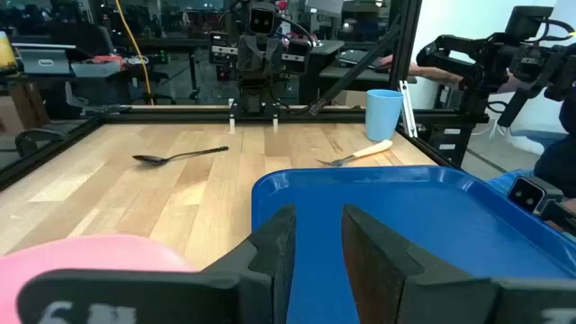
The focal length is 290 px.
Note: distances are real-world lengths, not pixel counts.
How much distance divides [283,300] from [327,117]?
0.744m

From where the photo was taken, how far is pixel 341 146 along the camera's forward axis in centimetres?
63.2

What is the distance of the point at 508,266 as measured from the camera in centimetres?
31.6

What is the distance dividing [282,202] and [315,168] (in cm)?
8.0

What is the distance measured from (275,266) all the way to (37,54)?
301.1 cm

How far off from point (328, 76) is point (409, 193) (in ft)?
2.720

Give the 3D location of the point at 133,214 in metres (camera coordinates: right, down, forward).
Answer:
(-0.209, 0.066, 0.387)

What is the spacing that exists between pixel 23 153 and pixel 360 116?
2.466 ft

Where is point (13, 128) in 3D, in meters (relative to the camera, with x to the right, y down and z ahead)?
(-2.508, -0.338, 2.617)

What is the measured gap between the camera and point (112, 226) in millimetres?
364

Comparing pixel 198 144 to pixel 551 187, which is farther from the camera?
pixel 198 144

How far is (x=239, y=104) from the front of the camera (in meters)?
0.757

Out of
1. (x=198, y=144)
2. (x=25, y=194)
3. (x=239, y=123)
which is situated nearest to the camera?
(x=25, y=194)

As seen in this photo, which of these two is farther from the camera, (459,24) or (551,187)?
(459,24)

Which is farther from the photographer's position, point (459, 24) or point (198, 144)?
point (459, 24)

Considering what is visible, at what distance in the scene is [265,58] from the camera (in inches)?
21.16

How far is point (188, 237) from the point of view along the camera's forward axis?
1.144ft

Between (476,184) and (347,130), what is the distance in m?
0.347

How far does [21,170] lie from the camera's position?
48.1cm

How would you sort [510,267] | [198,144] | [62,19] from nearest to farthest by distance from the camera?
1. [510,267]
2. [198,144]
3. [62,19]

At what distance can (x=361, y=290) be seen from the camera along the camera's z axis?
3.24 inches

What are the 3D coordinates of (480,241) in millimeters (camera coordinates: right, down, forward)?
(233, 93, 354)

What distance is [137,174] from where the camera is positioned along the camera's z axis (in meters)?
0.494
